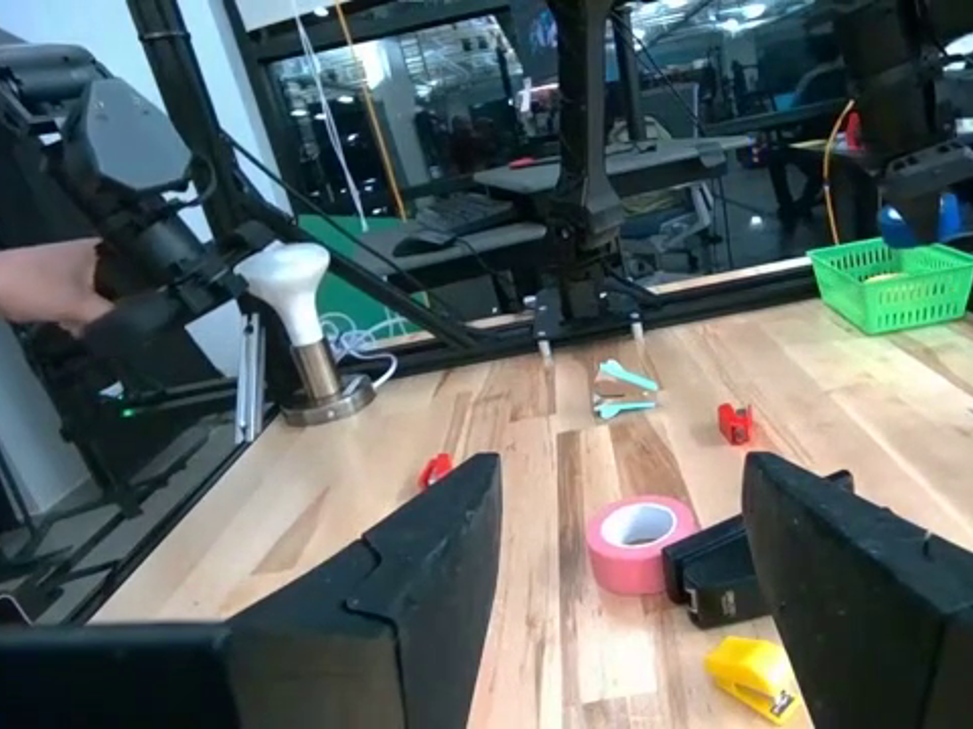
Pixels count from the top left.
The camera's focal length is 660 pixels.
### From the camera's view, to which side is the black stapler displaced from the gripper, left or right?
Right.

### Which way must the camera pan, left or right, for the black stapler to leave the frame without ever passing the middle?
Left.

